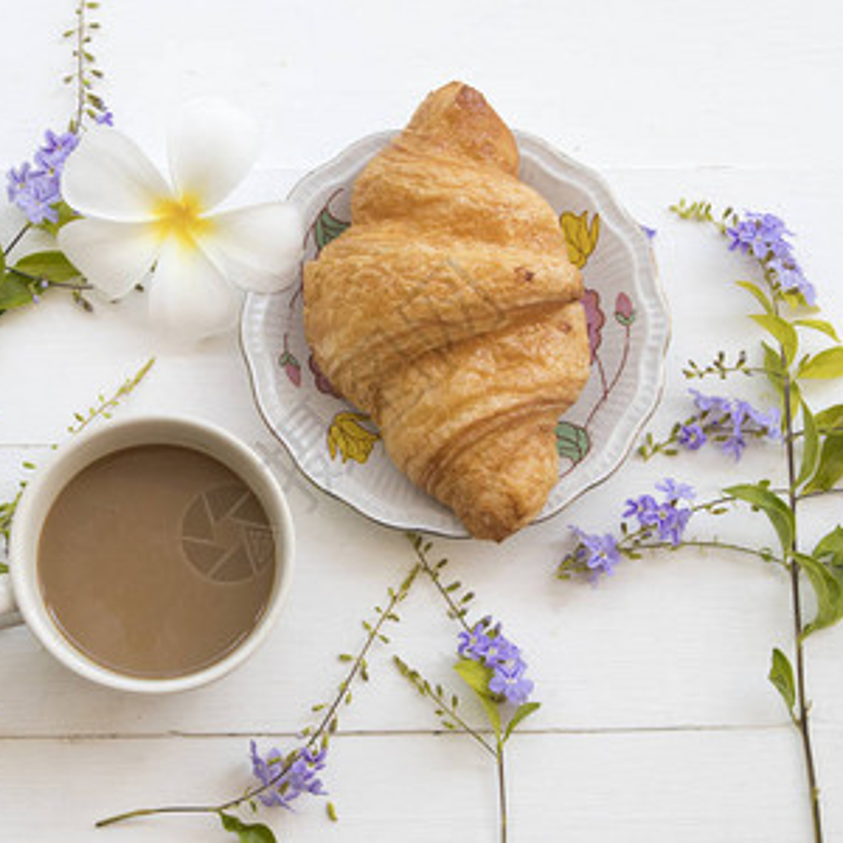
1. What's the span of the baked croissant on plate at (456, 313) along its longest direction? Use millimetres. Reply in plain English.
around 145 mm
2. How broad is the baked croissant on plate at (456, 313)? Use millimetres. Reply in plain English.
It measures about 90 mm.
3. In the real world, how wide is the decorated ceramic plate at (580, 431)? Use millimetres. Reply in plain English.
Probably around 142 mm.
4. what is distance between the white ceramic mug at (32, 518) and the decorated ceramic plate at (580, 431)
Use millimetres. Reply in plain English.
190 mm or so.
